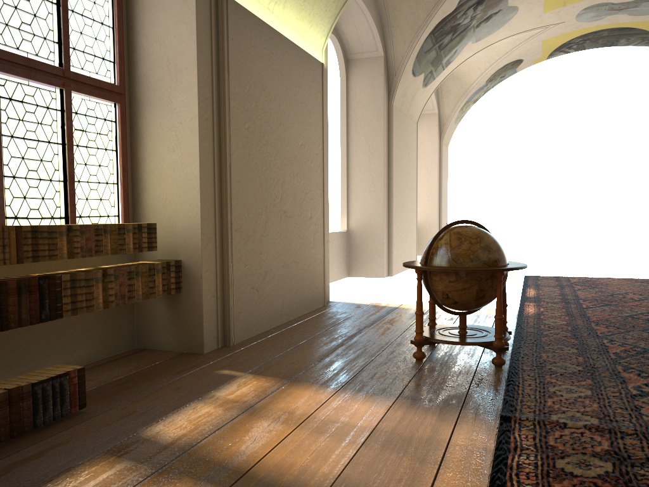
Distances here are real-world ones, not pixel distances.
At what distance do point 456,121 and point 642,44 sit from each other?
6.74m

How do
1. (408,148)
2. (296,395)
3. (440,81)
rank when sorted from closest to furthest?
(296,395)
(408,148)
(440,81)

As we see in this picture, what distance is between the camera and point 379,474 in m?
3.25

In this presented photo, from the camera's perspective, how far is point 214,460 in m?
3.46

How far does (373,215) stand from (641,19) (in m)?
11.3

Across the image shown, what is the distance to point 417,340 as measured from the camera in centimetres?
575

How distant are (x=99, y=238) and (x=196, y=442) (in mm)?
2216

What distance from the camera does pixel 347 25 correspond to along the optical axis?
41.0ft

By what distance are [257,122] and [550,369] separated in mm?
4414

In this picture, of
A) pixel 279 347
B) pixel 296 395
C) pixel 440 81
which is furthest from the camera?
pixel 440 81

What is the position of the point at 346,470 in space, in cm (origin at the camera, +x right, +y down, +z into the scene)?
(13, 127, 329)

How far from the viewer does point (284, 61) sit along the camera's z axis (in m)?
7.78

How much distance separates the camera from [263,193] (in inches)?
286

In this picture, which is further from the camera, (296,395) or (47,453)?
(296,395)

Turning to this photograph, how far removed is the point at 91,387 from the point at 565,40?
1931 centimetres

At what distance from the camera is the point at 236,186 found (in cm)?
659

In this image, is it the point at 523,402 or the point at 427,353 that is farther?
the point at 427,353

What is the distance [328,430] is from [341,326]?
3728 millimetres

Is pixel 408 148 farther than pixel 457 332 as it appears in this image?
Yes

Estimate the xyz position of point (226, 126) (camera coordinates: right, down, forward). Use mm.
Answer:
(-1107, -1449, 6352)

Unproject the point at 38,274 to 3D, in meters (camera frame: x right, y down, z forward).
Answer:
(-2.34, 0.17, 4.61)

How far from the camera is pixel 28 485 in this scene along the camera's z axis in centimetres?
315

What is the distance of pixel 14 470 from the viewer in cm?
333
